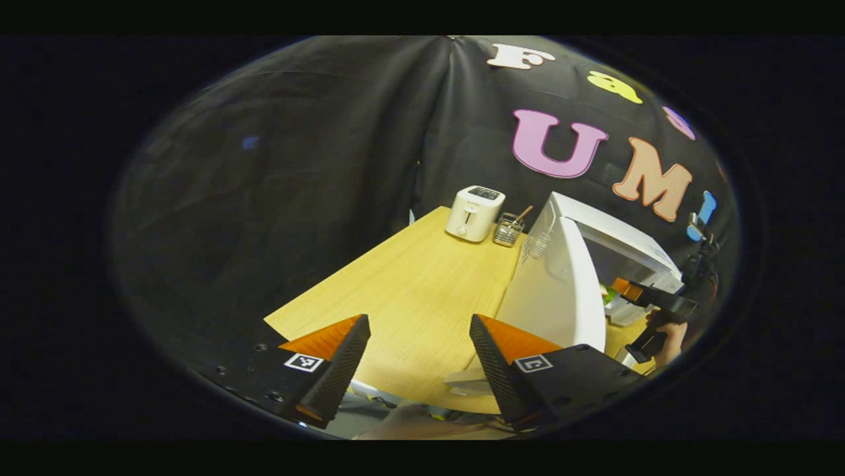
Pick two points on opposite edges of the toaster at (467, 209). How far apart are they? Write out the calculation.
Physical span ≈ 12.9 cm
Edge pixels: (452, 203), (493, 221)
Span in pixels = √((493 − 452)² + (221 − 203)²) = 45 px
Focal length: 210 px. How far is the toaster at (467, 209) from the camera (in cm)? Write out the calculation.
Depth = focal length × physical span / span in pixels = 210 × 12.9 / 45 = 60.2 cm
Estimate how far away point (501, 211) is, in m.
0.746
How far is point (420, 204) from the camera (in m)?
0.868
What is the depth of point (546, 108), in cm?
46.4
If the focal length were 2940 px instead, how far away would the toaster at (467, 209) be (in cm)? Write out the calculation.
Depth = focal length × physical span / span in pixels = 2940 × 12.9 / 45 = 842.8 cm
